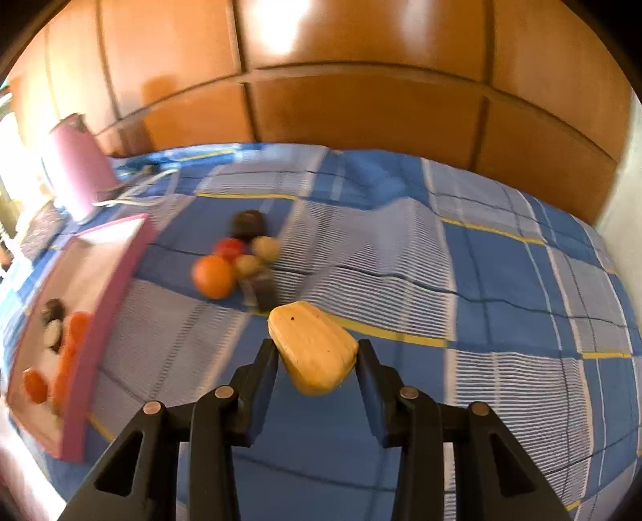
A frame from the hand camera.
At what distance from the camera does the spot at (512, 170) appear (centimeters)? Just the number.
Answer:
30.2
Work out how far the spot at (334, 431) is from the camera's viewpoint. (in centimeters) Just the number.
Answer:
13.1
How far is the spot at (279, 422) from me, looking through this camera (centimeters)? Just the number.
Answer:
13.6
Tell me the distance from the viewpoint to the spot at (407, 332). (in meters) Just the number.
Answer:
0.173
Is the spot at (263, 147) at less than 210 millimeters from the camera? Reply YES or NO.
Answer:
NO
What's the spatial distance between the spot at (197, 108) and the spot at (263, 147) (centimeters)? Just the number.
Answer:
16.7
